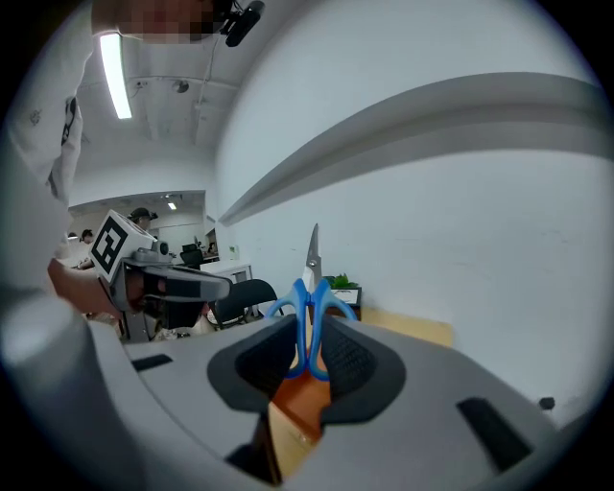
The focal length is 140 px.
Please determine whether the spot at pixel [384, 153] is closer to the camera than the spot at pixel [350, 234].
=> Yep.
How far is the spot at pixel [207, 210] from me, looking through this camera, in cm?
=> I'd estimate 266.0 centimeters.
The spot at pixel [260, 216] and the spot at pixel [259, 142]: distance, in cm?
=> About 68.7 centimeters.
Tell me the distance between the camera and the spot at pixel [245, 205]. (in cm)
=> Its depth is about 169.8 centimeters.
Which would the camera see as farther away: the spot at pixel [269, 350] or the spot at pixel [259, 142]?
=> The farther one is the spot at pixel [259, 142].
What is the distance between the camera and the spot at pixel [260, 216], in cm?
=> 138.5 centimeters or so.
